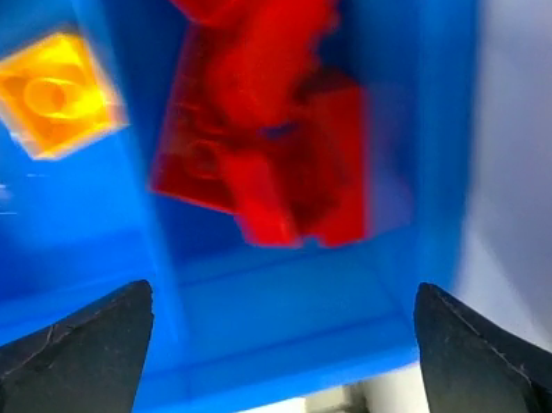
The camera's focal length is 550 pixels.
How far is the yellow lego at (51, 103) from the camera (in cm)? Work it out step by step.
True size ≈ 3.3 cm
Edge pixels: (24, 48), (74, 149)
Apparent size = √((74 − 24)² + (149 − 48)²) = 113 px
Distance = focal length × true size / apparent size = 550 × 3.3 / 113 = 16.1 cm
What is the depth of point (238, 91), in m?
0.162
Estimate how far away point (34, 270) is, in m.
0.230
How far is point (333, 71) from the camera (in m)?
0.188
